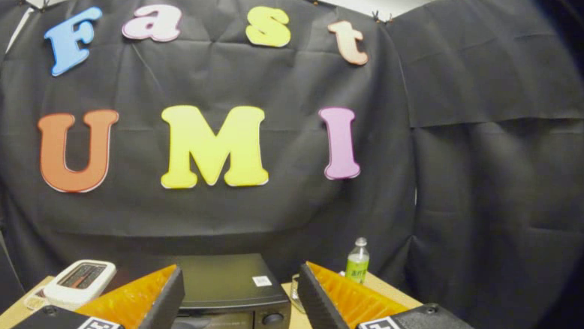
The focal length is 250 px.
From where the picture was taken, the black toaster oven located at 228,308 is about 0.304 meters away.
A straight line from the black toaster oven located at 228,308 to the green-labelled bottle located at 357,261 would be 0.377 meters long.
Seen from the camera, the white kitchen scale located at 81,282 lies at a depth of 0.308 meters.
